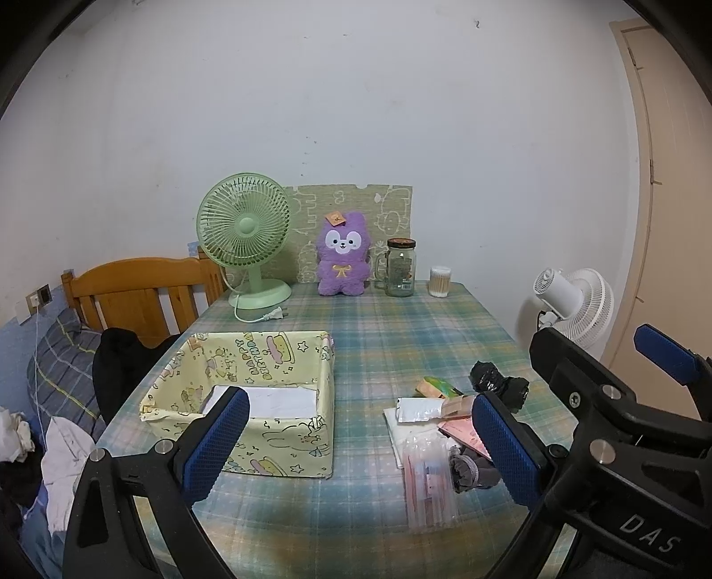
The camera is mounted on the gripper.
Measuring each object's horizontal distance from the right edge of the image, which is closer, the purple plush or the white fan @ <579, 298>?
the white fan
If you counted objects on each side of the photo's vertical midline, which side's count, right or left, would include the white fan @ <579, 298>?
right
